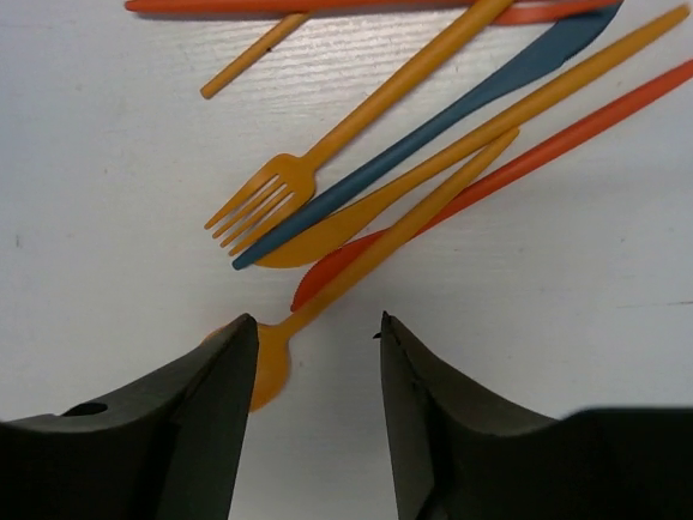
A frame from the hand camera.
Of the point at x=194, y=398 and the point at x=543, y=266, which lies nearer to the camera? Answer in JSON.
Answer:
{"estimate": "point at x=194, y=398"}
between the point at x=480, y=372 and the point at x=525, y=130 which is further from camera
Answer in JSON.
Answer:
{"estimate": "point at x=480, y=372"}
Report the depth value at the point at x=56, y=152. Measure in cm. Answer in JSON.
Answer:
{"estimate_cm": 20.2}
Let me check the distance from the point at x=56, y=152 to the point at x=480, y=372. Measure in cm. Answer in JSON.
Answer:
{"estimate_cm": 21.2}
Is the gap between the camera and the point at x=437, y=0 smaller than 9 cm? Answer in JSON.
Answer:
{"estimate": false}
